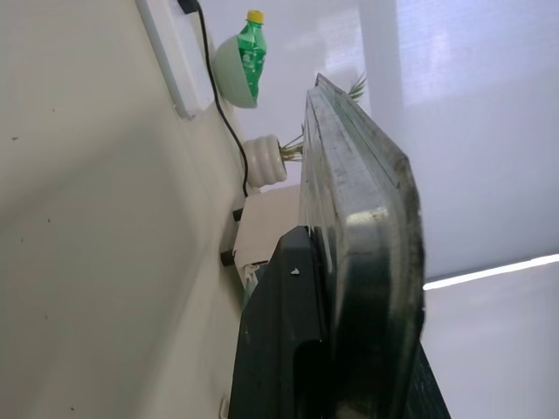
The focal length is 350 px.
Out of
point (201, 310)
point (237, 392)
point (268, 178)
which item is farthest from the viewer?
point (268, 178)

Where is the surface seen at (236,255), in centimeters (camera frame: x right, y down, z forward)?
(-4.7, 4.8, 37.5)

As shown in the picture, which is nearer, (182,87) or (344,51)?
(182,87)

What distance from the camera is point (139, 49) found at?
0.30m

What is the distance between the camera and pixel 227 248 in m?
0.43

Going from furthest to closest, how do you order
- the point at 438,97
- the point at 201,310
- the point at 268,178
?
the point at 438,97 > the point at 268,178 > the point at 201,310

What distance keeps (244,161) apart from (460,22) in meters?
0.64

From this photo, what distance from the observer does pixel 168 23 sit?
1.083 feet

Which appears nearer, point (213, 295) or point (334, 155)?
point (334, 155)

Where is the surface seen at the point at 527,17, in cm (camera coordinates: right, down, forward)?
(59.6, -46.6, 82.0)

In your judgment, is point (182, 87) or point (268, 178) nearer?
point (182, 87)

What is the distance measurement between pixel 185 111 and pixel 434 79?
2.419ft

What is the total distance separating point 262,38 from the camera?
57.9 cm

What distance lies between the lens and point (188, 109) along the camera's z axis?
0.36m

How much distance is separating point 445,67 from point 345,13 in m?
0.29

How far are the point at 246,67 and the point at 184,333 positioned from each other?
471 millimetres

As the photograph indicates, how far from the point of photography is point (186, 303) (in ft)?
0.86

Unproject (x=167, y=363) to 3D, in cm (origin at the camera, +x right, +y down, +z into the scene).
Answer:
(-7.0, 9.6, 21.4)

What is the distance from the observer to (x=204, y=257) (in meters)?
0.34

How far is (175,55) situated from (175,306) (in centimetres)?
24.6

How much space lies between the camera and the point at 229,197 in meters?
0.50

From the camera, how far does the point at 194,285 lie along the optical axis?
28.9 cm

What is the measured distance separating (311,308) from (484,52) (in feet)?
3.33
